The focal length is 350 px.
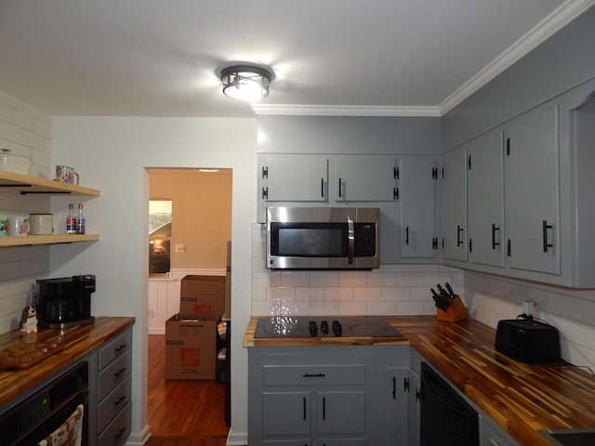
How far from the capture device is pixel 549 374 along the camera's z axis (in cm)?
162

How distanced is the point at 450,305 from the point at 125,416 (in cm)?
249

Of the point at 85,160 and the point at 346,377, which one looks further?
the point at 85,160

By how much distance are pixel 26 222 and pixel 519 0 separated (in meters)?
2.70

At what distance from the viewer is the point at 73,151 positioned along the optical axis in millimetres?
2672

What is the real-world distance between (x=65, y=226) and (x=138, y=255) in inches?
23.6

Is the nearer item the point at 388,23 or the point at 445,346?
the point at 388,23

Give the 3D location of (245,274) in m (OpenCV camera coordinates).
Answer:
(-0.39, 0.39, 2.70)

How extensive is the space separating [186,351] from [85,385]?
68.0 inches

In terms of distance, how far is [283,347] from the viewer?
2.19m

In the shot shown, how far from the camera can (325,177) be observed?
8.20 feet

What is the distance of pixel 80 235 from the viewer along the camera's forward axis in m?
2.45

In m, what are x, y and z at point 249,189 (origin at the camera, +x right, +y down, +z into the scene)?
(-0.37, -0.26, 2.69)

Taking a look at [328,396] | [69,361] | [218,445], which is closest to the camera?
[69,361]

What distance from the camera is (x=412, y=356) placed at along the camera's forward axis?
218 cm

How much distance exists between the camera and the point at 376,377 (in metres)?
2.20

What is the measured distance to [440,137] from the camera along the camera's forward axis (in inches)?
101

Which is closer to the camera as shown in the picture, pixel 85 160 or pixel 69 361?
pixel 69 361

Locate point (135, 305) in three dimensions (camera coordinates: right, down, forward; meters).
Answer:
(-1.23, 0.62, 2.67)

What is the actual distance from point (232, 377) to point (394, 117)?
7.46ft

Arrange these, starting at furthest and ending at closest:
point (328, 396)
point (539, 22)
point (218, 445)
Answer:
point (218, 445)
point (328, 396)
point (539, 22)

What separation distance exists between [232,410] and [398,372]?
129 centimetres

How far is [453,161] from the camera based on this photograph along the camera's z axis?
239cm
